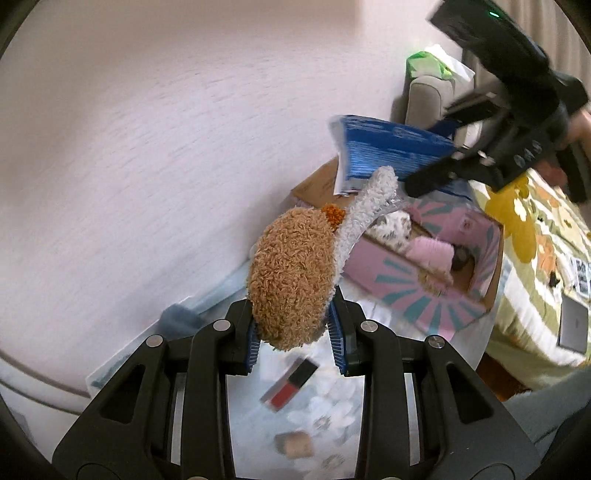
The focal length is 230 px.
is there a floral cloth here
yes
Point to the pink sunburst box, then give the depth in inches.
(425, 292), 9.7 in
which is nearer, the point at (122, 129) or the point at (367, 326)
The closer one is the point at (367, 326).
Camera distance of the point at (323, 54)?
9.6 in.
